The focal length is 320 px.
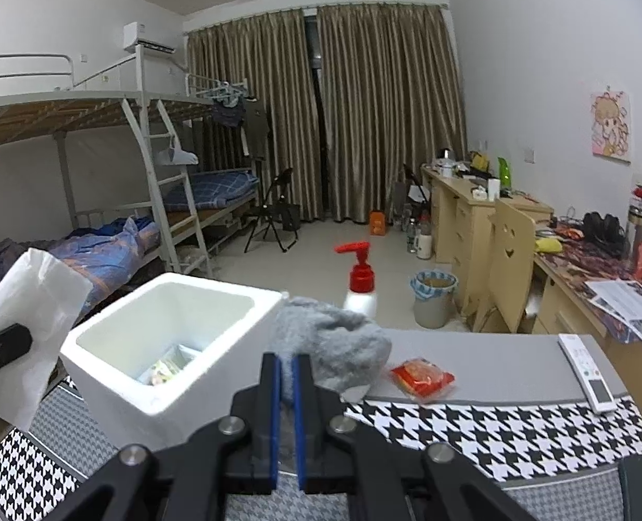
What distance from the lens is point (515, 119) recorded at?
6.306 ft

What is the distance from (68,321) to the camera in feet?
0.477

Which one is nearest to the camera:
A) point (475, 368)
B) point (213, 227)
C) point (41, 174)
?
point (475, 368)

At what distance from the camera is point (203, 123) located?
12.185ft

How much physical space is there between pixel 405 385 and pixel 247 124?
342.0cm

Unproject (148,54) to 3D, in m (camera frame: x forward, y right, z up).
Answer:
(2.707, -1.883, 2.435)

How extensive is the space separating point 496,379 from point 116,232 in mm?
2072

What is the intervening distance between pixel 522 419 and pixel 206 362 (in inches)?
15.13

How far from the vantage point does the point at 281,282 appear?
2428mm

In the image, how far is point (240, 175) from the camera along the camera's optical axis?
3.578m

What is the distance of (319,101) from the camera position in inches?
140.28

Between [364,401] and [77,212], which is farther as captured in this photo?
[77,212]

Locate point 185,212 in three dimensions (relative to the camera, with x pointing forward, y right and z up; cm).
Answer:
(271.6, -122.6, 45.3)

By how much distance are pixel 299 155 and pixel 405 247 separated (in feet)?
5.574

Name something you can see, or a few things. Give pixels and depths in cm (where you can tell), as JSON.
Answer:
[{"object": "white remote", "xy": [589, 374]}, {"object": "white foam box", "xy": [113, 369], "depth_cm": 19.9}, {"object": "grey cloth", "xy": [331, 338], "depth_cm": 13.4}, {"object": "black-and-white houndstooth cloth", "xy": [467, 442], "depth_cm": 30.0}, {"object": "orange snack packet", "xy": [423, 377], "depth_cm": 38.1}]

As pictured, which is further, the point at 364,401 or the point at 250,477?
the point at 364,401

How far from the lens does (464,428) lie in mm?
320

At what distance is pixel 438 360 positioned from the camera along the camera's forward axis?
17.44 inches
